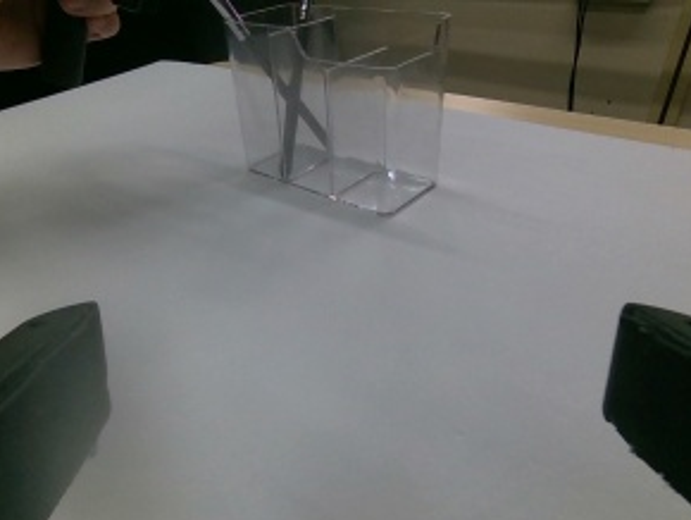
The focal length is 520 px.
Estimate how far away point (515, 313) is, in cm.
23.0
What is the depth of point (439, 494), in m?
0.163
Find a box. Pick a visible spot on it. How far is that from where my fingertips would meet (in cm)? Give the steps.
Where the fingertips would meet: at (350, 315), depth: about 11.2 cm
Box: at (341, 108), depth: about 28.5 cm
Ahead = object depth - fingertip depth = 28.5 - 11.2 = 17.3 cm
Right of the fingertips: about 0.9 cm
Down from the fingertips: about -10.4 cm
Total distance = sqrt(ahead^2 + right^2 + down^2) = sqrt(17.3^2 + 0.9^2 + (-10.4)^2) = 20.2 cm
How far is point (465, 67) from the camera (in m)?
1.477
